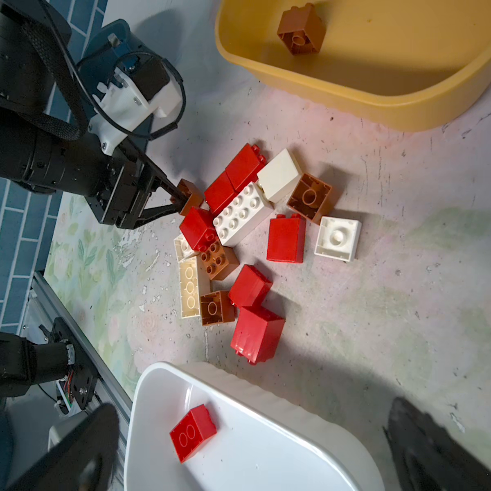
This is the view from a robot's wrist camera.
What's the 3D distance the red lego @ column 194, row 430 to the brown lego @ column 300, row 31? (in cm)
About 38.3 centimetres.
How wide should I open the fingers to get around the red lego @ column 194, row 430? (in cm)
Around 3.4 centimetres, I'd say.
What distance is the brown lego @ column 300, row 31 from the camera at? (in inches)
About 10.1 inches from the camera.
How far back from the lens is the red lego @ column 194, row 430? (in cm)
It's about 29.3 centimetres away.
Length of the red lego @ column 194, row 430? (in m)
Probably 0.054 metres.
